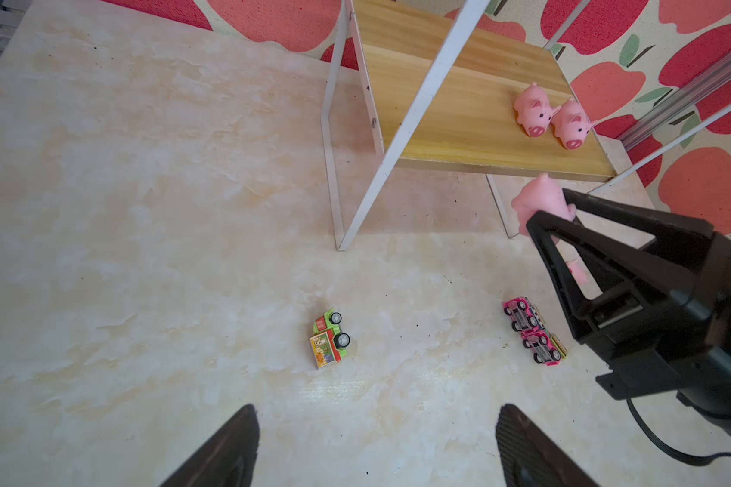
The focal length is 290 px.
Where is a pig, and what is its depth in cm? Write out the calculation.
Position in the image: (534, 108)
Edges: (519, 94), (548, 126)
Span in the image = √((548 − 519)² + (126 − 94)²) = 43 px
Real span ≈ 4.3 cm
Depth = focal length × real span ÷ span in the image = 290 × 4.3 ÷ 43 = 29.0 cm
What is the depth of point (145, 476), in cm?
22.7
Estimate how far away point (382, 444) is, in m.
0.29
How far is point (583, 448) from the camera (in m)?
0.37
